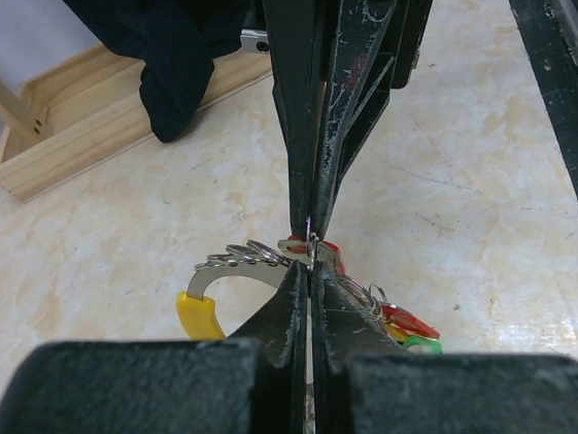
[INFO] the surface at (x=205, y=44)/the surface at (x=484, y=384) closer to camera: The surface at (x=484, y=384).
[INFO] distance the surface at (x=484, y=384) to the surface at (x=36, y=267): 50 cm.
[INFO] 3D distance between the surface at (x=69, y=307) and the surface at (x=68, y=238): 10 cm.
